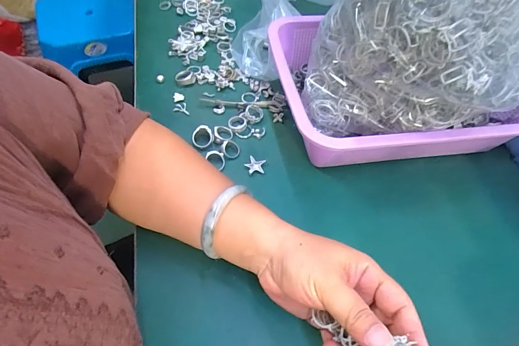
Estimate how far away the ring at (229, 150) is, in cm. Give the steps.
Endpoints: (220, 149), (239, 149)
Actual size ≈ 2.3 cm
Size in the image = 239 - 220 = 19 px
Focal length ≈ 330 px
Distance = focal length × actual size / size in the image = 330 × 2.3 / 19 = 39.9 cm
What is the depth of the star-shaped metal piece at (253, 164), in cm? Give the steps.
Endpoints: (244, 164), (264, 164)
Actual size ≈ 2.3 cm
Size in the image = 264 - 244 = 20 px
Distance = focal length × actual size / size in the image = 330 × 2.3 / 20 = 37.9 cm
